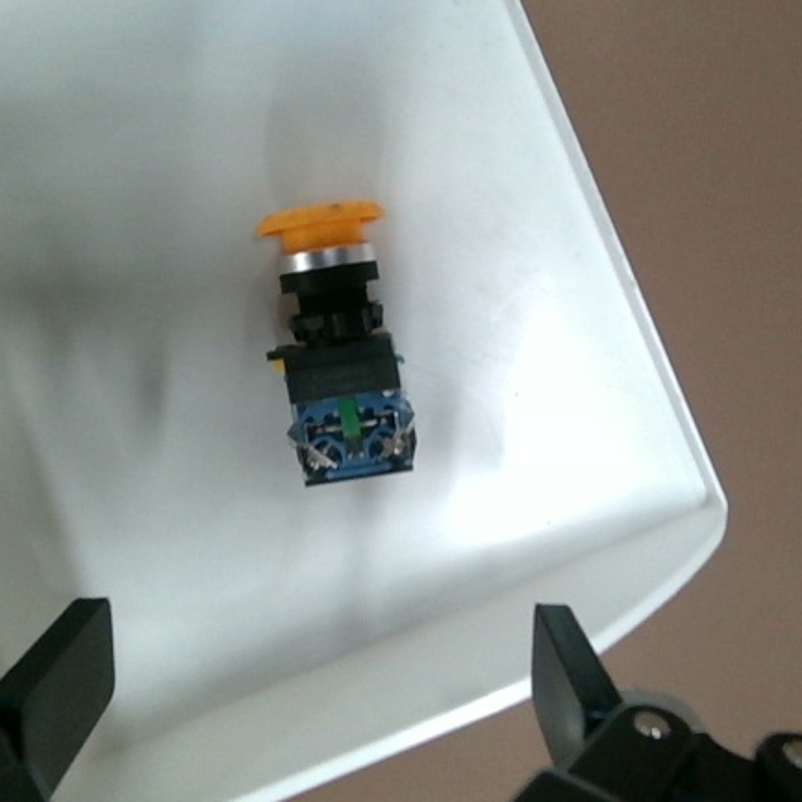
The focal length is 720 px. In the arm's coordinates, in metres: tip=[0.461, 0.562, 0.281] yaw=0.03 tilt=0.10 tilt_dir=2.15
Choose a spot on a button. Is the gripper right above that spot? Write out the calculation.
Button: pixel (332, 367)
Where the gripper would land: (355, 526)
Gap right in the image ≈ -0.004 m
Gap up in the image ≈ 0.055 m
Image right, in the arm's axes = (cos(yaw), sin(yaw)) = (cos(0.03), sin(0.03)) = (1.000, 0.030)
Image up, in the arm's axes = (-sin(yaw), cos(yaw)) = (-0.030, 1.000)
Move = gap right × image right + gap up × image up = -0.004 × (1.000, 0.030) + 0.055 × (-0.030, 1.000) = (-0.006, 0.055) m
Goal = tip + move = (0.461, 0.562) + (-0.006, 0.055) = (0.455, 0.617) m
Length of the move = √((-0.006)² + 0.055²) = 0.055 m
Lined up (within 0.02 m)? 0.055 ≥ 0.02, so no
